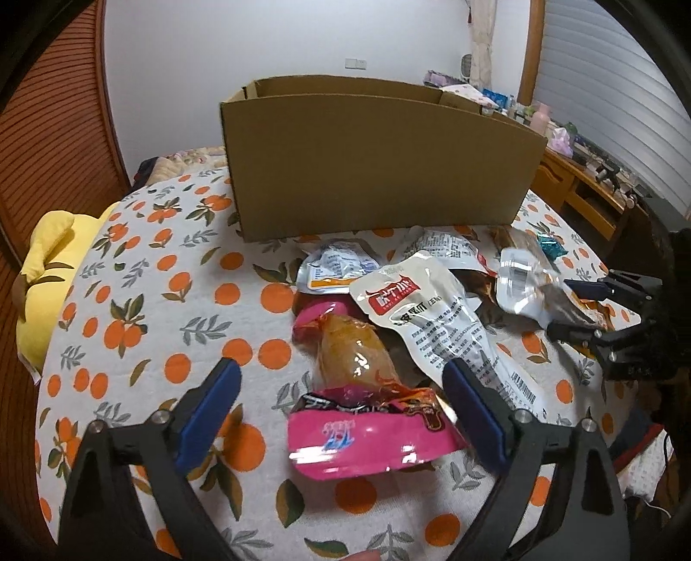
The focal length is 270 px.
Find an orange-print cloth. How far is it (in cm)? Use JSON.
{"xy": [143, 302], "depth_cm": 16.5}
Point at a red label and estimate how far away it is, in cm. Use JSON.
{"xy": [393, 295], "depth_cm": 15.7}
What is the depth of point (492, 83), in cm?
135.1
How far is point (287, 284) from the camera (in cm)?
18.7
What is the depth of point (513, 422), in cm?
6.1
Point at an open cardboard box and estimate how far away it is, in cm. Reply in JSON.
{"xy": [379, 160], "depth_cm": 18.1}
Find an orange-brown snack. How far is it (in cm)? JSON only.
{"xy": [351, 350], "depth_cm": 11.9}
